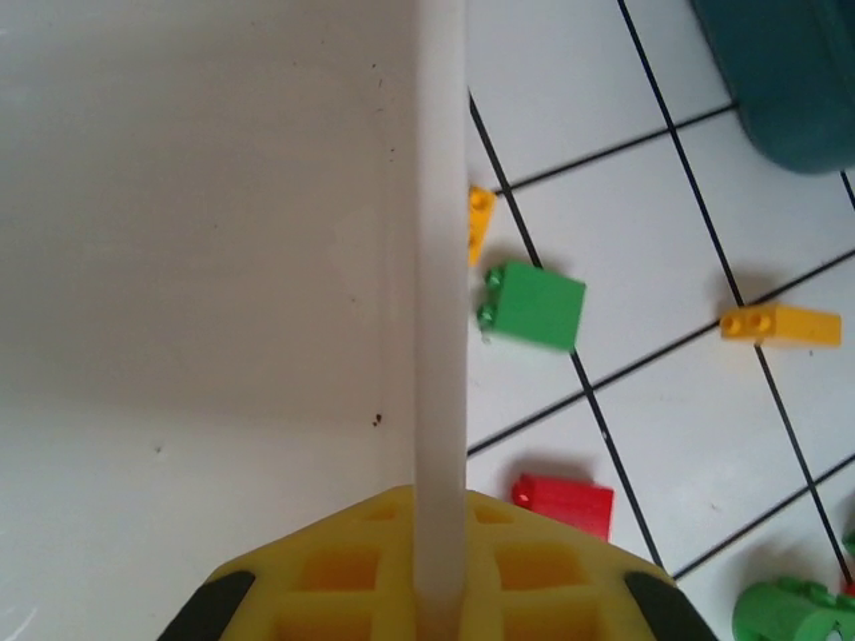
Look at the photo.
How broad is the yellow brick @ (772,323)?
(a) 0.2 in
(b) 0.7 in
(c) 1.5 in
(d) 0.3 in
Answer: (b) 0.7 in
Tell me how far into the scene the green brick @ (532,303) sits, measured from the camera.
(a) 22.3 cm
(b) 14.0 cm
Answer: (a) 22.3 cm
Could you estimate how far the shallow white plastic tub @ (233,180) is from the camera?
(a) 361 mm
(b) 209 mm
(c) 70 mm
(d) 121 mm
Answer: (b) 209 mm
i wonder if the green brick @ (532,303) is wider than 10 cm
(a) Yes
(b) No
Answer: (b) No
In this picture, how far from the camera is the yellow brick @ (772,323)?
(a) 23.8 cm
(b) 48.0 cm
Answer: (a) 23.8 cm
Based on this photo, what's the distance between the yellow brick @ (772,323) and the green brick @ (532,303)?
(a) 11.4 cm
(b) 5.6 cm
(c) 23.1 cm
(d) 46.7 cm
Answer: (a) 11.4 cm
